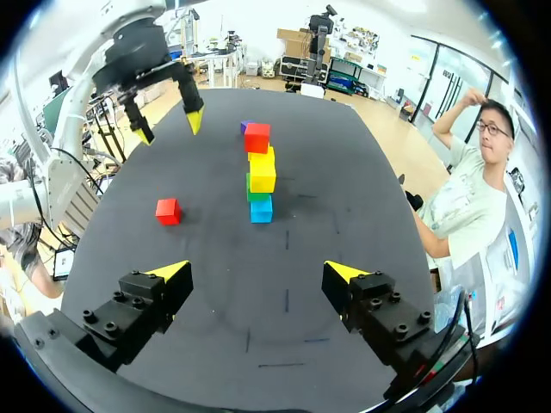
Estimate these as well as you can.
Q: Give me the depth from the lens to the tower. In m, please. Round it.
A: 0.21m.
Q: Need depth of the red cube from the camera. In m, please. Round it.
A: 0.22m.
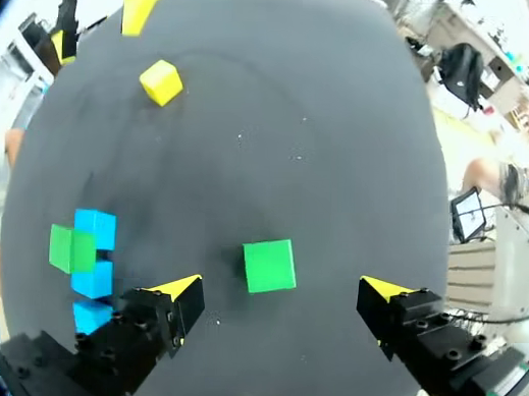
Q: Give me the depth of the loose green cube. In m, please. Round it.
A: 0.13m.
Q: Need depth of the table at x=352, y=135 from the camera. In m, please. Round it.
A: 0.19m.
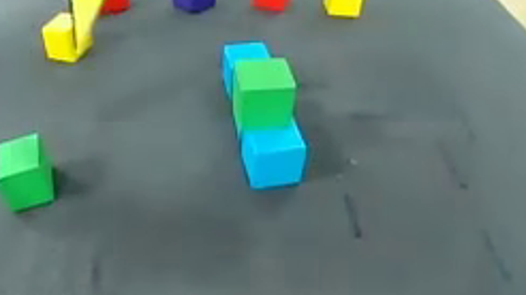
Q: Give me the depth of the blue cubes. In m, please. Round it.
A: 0.25m.
